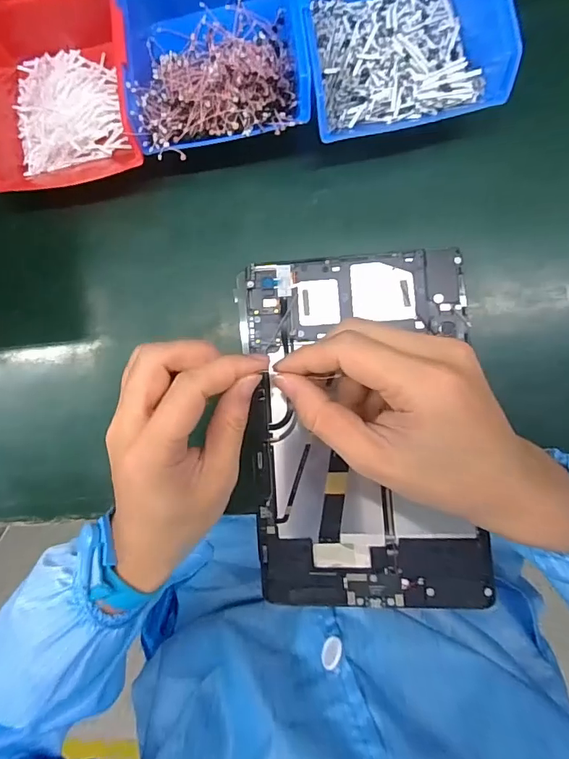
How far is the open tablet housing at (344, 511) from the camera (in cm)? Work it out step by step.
Edge pixels: (349, 258), (381, 608)
Actual span ~ 24.5 cm
Apparent span = sqrt((381 - 349)**2 + (608 - 258)**2) = 351 px
Focal length ~ 450 px
Depth = focal length * actual span / apparent span = 450 * 24.5 / 351 = 31.4 cm
